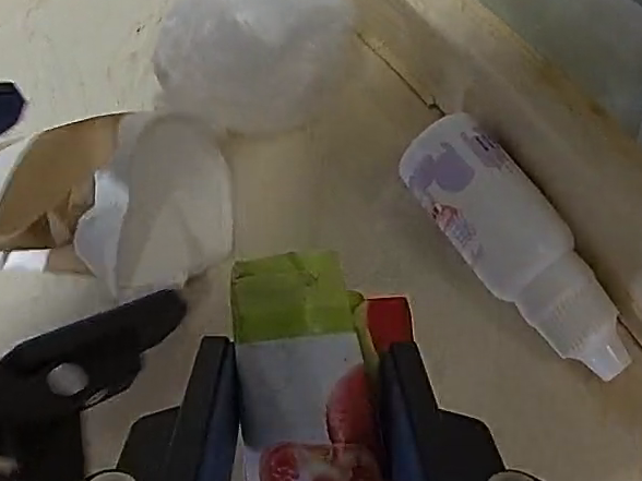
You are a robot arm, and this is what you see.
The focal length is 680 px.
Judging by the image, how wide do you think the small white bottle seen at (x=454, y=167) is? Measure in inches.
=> 0.8 in
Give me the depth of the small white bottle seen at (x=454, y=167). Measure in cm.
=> 14.1 cm
